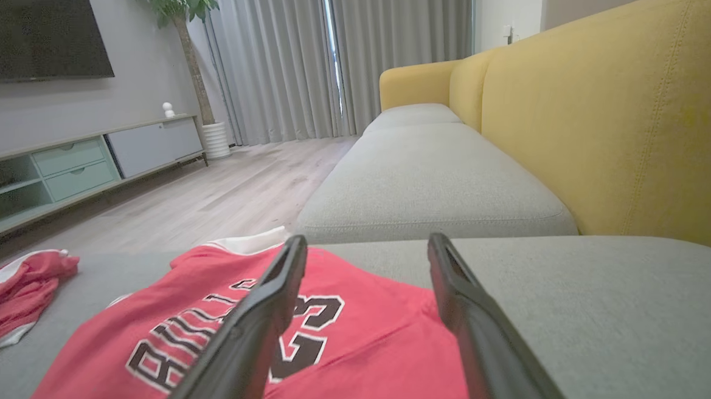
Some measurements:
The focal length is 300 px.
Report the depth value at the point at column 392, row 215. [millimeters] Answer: About 579 millimeters.
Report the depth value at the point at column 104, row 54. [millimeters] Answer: About 2301 millimeters.
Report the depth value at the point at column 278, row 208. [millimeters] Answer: About 1665 millimeters.
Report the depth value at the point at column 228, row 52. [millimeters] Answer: About 3627 millimeters.
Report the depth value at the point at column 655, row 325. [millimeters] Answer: About 222 millimeters.
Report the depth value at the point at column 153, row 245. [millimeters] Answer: About 1405 millimeters.
